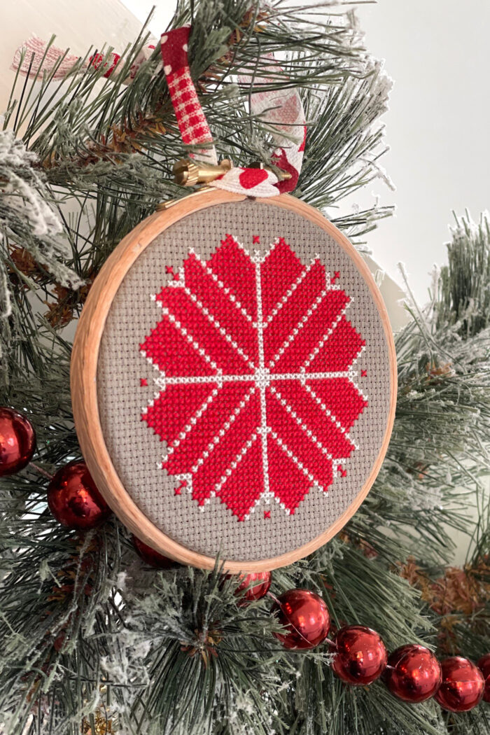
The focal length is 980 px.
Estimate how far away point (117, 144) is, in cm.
28.0
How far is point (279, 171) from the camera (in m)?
0.290
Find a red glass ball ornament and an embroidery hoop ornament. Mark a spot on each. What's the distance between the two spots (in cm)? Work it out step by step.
Red glass ball ornament: pixel (76, 498), depth ≈ 28.0 cm
Embroidery hoop ornament: pixel (93, 352), depth ≈ 26.4 cm
Gap across the image ≈ 4.2 cm
Depth gap = 28.0 − 26.4 = 1.6 cm
Total distance = √(gap across the image² + depth gap²) = √(4.2² + 1.6²) = 4.5 cm
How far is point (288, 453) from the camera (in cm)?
29.5
